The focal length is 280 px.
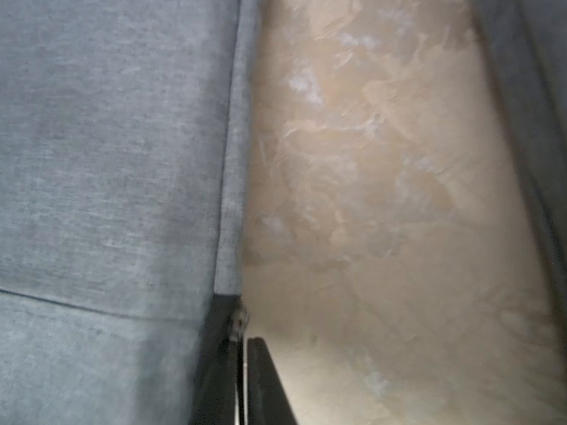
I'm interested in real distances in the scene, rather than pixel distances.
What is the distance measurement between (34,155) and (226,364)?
97 millimetres

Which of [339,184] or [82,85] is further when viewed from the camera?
[339,184]

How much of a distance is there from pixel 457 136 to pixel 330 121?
0.200ft

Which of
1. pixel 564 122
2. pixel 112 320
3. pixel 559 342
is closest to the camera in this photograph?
pixel 112 320

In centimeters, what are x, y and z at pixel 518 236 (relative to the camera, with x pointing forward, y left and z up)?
(14.7, -10.5, -1.0)

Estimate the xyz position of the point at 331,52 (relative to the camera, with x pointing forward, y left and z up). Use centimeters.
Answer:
(15.3, -2.4, 8.1)

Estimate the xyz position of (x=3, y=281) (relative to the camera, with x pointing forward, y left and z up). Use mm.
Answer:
(87, 101, -23)

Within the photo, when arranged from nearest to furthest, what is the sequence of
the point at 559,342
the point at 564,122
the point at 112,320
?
the point at 112,320
the point at 564,122
the point at 559,342

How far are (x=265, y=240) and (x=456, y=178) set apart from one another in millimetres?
96

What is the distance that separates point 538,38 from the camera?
0.409 feet

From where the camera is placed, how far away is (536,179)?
0.137m

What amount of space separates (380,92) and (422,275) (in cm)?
8.7

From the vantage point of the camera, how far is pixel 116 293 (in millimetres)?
89

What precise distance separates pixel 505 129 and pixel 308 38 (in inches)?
4.15

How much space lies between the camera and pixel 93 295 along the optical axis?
3.46 inches

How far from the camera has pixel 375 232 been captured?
0.146 m

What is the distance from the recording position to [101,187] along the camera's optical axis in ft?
0.301

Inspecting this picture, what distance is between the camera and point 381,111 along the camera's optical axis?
0.151 m

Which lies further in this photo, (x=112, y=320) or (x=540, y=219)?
(x=540, y=219)

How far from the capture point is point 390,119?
0.151m

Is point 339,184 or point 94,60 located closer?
point 94,60

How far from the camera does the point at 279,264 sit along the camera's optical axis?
0.144 metres

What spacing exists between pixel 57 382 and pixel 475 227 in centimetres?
18.3
